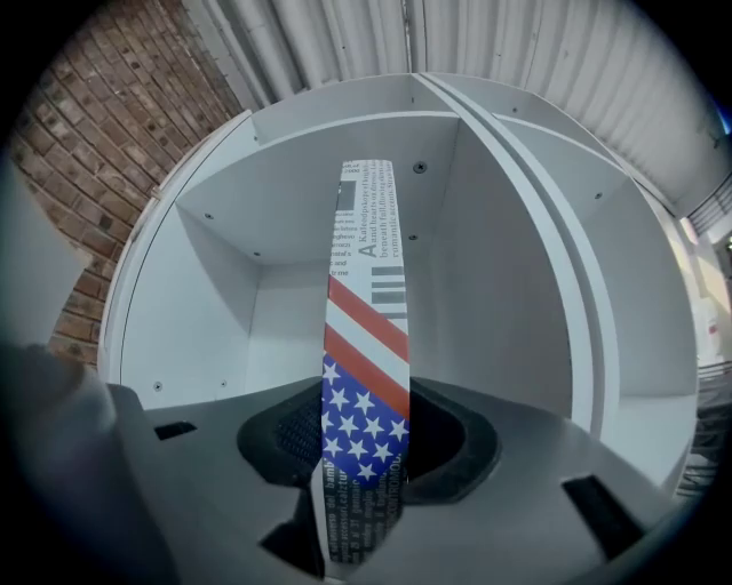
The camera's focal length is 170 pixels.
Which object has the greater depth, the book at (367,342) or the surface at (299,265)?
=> the surface at (299,265)
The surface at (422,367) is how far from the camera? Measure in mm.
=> 245 mm
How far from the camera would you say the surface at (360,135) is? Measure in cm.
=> 12.0 cm
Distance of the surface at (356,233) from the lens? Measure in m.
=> 0.094 m
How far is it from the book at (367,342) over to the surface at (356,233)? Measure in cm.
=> 5.8 cm
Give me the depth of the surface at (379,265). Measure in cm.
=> 8.7 cm
